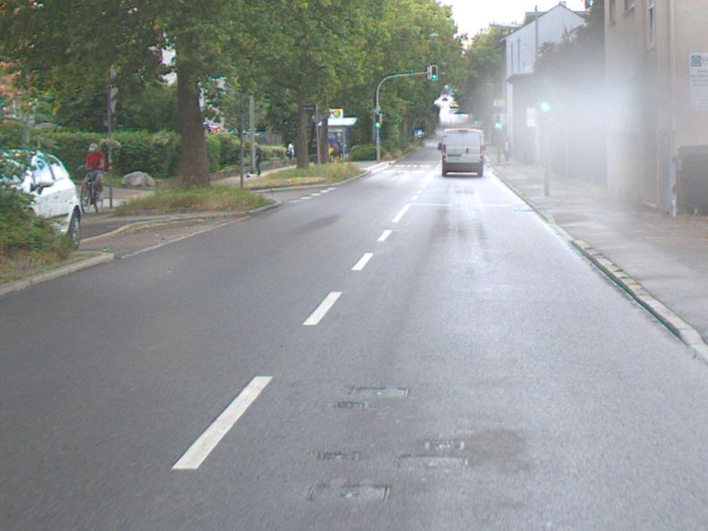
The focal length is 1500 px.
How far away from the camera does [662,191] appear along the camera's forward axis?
107 feet

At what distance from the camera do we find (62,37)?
40147mm

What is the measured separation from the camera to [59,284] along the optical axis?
17.5 metres

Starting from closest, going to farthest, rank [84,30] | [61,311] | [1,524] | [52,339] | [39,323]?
[1,524]
[52,339]
[39,323]
[61,311]
[84,30]

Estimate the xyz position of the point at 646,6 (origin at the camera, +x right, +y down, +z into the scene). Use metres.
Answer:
(6.89, -5.84, 34.91)

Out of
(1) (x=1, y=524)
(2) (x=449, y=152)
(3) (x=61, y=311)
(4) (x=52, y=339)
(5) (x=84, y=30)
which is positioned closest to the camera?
(1) (x=1, y=524)

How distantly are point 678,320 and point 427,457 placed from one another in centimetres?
605

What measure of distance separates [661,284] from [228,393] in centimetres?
796

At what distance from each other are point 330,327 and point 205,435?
5.10 meters

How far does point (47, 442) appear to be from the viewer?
324 inches

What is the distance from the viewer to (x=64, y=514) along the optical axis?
668 centimetres

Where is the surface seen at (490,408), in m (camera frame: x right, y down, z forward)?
(0.82, 0.82, 9.11)

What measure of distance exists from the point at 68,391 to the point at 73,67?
27012mm

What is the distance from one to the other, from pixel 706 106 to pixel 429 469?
26.3 metres

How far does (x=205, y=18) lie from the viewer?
33918 millimetres

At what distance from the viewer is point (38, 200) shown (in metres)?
19.3

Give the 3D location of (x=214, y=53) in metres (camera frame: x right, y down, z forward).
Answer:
(-3.14, -4.55, 34.18)

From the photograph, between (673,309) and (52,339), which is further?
(673,309)

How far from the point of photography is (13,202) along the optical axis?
18072 mm

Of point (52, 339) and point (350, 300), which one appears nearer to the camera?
point (52, 339)

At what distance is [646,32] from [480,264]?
16308 millimetres

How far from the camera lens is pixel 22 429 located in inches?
340

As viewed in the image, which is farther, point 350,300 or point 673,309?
point 350,300
